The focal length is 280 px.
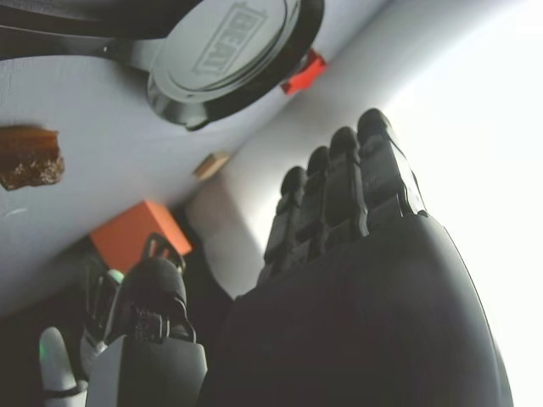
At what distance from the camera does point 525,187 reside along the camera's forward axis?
36.6cm

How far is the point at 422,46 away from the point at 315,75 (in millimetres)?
136

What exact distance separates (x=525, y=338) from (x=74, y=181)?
67.3 cm

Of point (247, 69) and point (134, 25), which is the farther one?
point (247, 69)

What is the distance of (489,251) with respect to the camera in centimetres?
42.5

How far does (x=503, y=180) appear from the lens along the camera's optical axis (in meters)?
0.38

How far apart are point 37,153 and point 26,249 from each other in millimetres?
277

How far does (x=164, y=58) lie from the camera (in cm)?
19.9

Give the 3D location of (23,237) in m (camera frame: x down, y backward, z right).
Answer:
(0.025, -0.324, -0.316)

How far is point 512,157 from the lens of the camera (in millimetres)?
358

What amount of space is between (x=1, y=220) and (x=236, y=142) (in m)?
0.30

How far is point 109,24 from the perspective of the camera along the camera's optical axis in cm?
14.0

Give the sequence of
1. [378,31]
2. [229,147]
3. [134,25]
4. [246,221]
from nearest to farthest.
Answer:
[134,25] → [378,31] → [229,147] → [246,221]

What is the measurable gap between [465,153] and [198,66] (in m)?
0.35

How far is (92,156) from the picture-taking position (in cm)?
26.0

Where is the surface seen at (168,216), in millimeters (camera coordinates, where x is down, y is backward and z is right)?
(0, -541, -236)

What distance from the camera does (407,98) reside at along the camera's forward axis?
37.6 cm

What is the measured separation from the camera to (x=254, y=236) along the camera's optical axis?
58.0 centimetres

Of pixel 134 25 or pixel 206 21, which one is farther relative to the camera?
pixel 206 21

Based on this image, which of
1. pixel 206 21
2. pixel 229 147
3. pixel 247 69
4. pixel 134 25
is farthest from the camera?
pixel 229 147

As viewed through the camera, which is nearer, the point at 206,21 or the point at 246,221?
the point at 206,21

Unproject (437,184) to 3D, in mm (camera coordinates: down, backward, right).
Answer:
(-48, -415, 218)

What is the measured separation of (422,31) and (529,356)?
0.53 m
